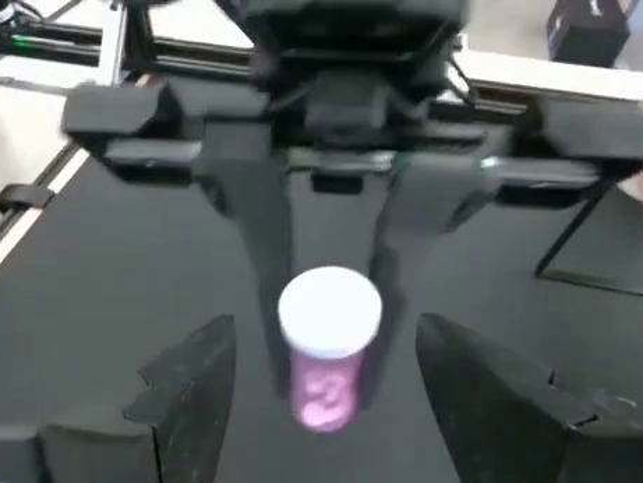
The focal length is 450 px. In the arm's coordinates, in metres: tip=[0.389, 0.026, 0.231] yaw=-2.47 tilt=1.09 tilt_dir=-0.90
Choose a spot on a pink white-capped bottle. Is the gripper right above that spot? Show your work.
Pink white-capped bottle: pixel (331, 302)
Going straight down, the gripper lands at: (322, 360)
Error right in the picture ~ 0.004 m
Error up in the picture ~ 0.016 m
Picture right, in the arm's axes = (cos(yaw), sin(yaw)) = (cos(-2.47), sin(-2.47)) = (-0.783, -0.622)
Picture up, in the arm's axes = (-sin(yaw), cos(yaw)) = (0.622, -0.783)
Move = error right * picture right + error up * picture up = 0.004 * (-0.783, -0.622) + 0.016 * (0.622, -0.783) = (0.007, -0.015) m
Target = tip + move = (0.389, 0.026) + (0.007, -0.015) = (0.396, 0.011) m
Distance to move = sqrt(0.007**2 + (-0.015)**2) = 0.017 m
Lined up (within 0.02 m)? 0.017 < 0.02, so yes
